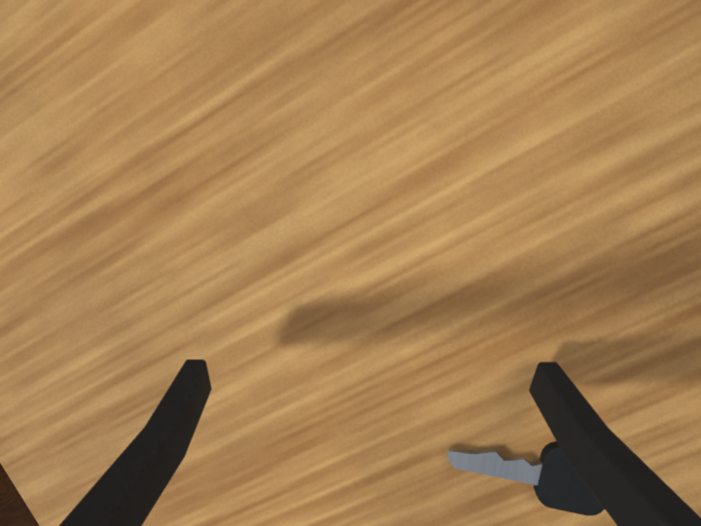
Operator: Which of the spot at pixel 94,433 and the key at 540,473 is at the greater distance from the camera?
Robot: the spot at pixel 94,433
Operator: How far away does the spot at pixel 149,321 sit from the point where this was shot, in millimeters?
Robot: 140 millimeters
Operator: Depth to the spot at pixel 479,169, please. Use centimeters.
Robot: 12.0 centimeters
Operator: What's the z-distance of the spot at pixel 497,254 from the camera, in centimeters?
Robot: 12.3 centimeters
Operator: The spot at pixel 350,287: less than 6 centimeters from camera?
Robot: nope
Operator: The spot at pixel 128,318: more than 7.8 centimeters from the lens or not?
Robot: yep
